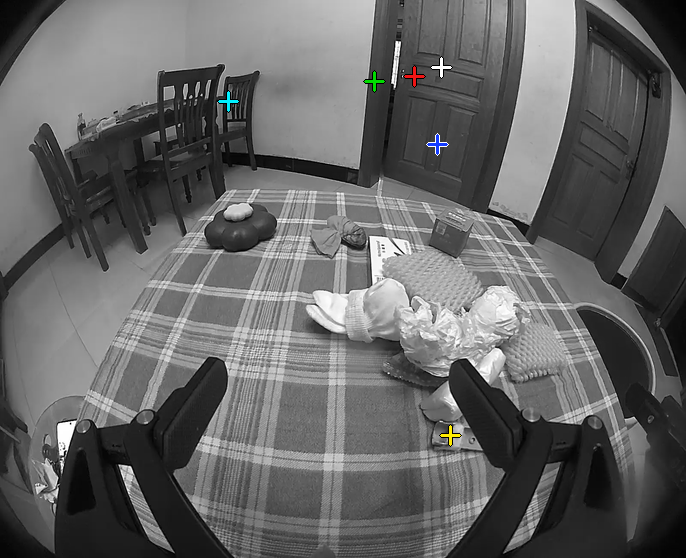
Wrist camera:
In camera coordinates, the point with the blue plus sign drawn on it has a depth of 171 cm.
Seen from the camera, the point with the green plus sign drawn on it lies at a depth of 137 cm.
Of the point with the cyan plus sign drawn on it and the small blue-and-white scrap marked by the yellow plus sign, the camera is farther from the point with the cyan plus sign drawn on it.
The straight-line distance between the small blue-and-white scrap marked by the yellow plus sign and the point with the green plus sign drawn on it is 191 cm.
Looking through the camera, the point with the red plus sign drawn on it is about 147 cm away.
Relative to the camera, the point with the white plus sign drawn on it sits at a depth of 132 cm.
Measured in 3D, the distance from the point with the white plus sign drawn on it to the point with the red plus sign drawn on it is 23 cm.
